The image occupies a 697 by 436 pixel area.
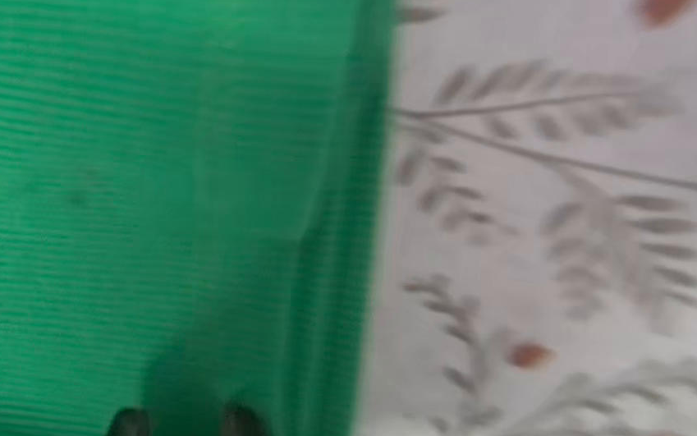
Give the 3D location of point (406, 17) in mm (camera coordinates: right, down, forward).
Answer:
(9, -31, 93)

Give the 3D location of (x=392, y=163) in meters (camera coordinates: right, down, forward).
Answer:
(0.007, -0.009, 0.101)

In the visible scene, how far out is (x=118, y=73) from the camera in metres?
0.083

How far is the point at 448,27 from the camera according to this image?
0.311 feet

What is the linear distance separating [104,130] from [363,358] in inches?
2.46

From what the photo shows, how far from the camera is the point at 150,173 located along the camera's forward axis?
3.52 inches

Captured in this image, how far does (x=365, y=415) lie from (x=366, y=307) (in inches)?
0.93

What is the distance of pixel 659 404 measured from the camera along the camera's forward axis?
124mm

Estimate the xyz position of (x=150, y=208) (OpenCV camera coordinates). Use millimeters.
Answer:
(-34, -1, 91)

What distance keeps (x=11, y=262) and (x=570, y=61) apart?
10.0 cm

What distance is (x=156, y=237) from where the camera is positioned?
0.093 metres

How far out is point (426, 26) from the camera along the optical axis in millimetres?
94

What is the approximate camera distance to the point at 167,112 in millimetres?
86

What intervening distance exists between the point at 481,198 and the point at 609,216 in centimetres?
2.1

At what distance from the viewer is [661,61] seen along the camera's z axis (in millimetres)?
102

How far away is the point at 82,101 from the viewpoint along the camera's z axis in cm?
8.3
